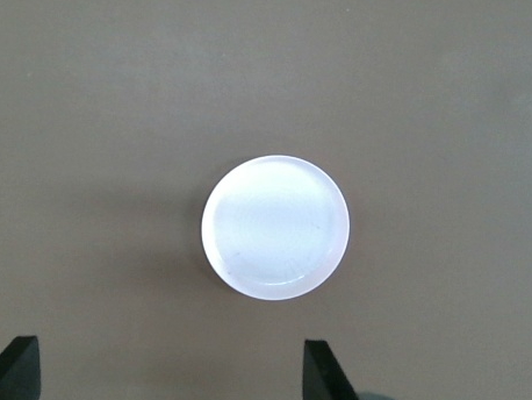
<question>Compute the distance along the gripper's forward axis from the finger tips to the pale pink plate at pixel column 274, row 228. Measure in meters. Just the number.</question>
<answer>0.411</answer>
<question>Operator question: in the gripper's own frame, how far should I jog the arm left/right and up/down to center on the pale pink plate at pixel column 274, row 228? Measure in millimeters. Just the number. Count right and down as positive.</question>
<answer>(+104, +42)</answer>
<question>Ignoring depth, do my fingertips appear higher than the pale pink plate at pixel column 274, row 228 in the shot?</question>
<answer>no</answer>
